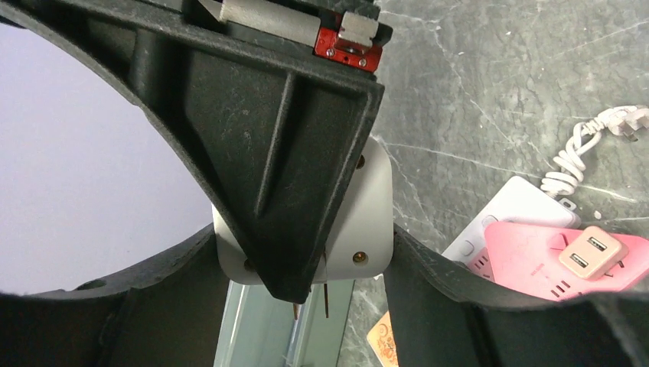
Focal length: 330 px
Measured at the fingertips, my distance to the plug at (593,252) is 24.3 cm.
